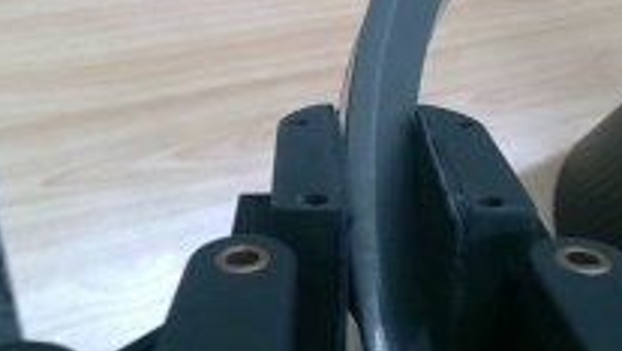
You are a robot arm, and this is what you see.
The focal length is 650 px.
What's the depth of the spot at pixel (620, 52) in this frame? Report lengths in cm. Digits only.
53.5
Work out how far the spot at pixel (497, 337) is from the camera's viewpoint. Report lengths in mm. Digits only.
84
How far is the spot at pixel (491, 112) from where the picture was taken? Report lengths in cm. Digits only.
47.4
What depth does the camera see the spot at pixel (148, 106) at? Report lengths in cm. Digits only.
41.0
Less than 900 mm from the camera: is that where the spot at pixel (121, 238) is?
Yes.
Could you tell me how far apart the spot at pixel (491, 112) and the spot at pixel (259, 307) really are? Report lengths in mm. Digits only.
433
